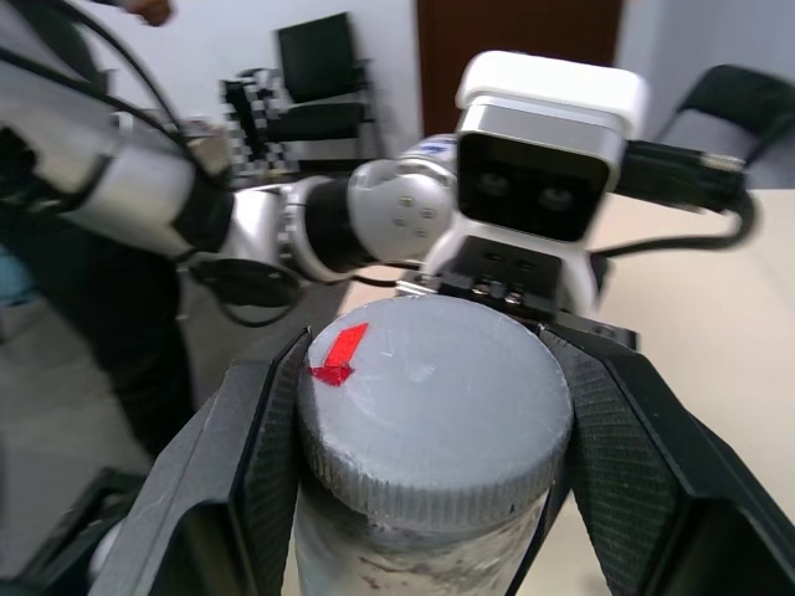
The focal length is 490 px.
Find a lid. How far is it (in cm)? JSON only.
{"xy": [434, 416], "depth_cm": 7.7}
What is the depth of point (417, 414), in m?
0.078
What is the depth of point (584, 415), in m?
0.079
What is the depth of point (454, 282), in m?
0.157
